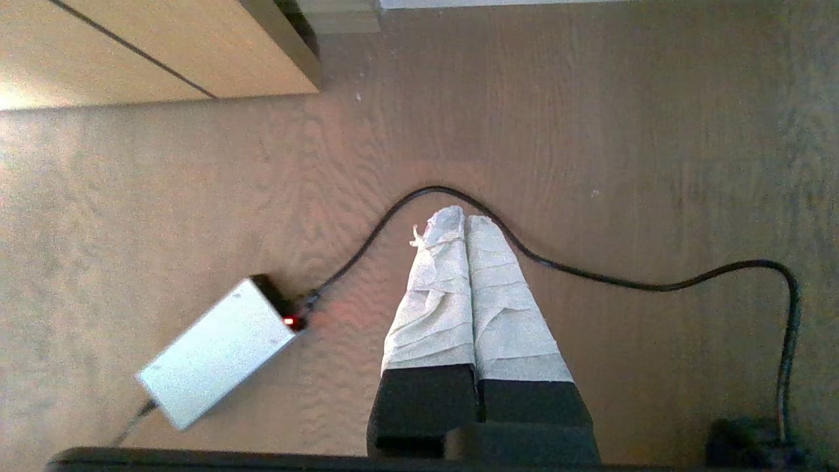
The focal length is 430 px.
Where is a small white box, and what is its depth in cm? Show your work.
Location: (240, 333)
Edges: (192, 326), (238, 383)
Size in the image = √((238 − 192)² + (383 − 326)²) = 73 px
Real size ≈ 9.9 cm
Depth = focal length × real size / size in the image = 430 × 9.9 / 73 = 58.3 cm
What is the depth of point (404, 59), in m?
0.607
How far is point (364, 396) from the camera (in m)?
0.607
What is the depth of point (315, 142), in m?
0.614
